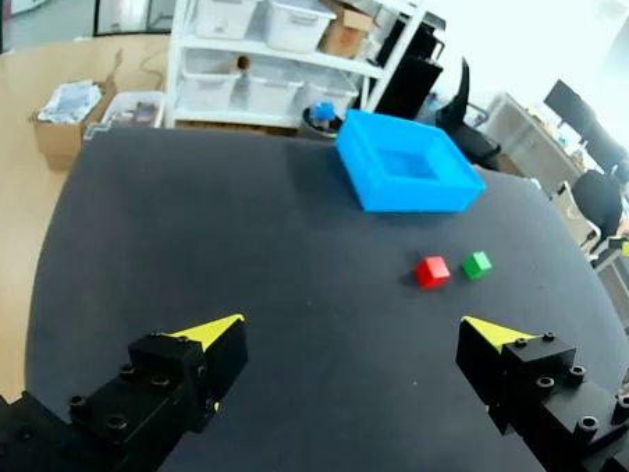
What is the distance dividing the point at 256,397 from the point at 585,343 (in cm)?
62.6

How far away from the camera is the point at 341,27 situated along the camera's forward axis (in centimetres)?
113.9

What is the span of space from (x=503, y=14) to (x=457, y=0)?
0.516 metres

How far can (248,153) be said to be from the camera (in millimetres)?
414

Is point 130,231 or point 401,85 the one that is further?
point 401,85

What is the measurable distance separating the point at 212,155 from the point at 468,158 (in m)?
1.536

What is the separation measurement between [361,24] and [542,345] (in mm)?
1499

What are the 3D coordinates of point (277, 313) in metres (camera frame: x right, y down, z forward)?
(-0.038, 0.077, 0.284)

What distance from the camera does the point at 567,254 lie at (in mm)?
568

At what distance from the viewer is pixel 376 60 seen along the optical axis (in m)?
1.610

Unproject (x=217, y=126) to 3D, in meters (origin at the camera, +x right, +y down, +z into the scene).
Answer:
(-0.558, -0.601, 1.507)

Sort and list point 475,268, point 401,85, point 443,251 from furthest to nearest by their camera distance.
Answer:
point 401,85 > point 443,251 > point 475,268

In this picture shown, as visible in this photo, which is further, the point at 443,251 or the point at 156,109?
the point at 156,109

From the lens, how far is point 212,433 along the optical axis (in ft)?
0.647

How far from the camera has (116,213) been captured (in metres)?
0.280

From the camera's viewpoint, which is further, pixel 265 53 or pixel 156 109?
pixel 156 109

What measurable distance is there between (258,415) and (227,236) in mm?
190

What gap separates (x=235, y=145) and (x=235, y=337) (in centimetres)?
36.4

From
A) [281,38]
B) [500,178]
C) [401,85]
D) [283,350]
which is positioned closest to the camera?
[283,350]

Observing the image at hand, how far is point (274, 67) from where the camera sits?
4.687 feet

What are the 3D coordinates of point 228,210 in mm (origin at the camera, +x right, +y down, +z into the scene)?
(-103, -28, 340)

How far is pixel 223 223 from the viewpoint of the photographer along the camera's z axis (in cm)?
32.6

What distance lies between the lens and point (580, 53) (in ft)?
5.615
